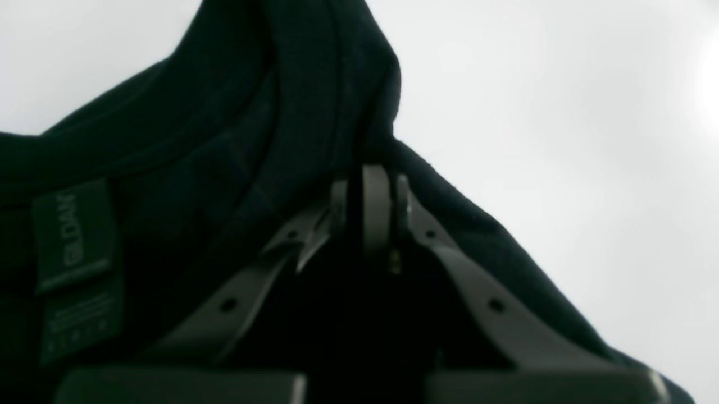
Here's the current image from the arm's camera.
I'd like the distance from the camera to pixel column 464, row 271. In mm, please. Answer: 71 mm.
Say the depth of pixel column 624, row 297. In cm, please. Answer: 12.4 cm.
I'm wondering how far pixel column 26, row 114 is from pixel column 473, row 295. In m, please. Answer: 0.179 m.
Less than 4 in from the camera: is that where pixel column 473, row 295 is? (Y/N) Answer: Y.
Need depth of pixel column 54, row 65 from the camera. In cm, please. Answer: 12.5 cm.
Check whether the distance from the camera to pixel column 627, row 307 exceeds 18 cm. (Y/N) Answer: N.
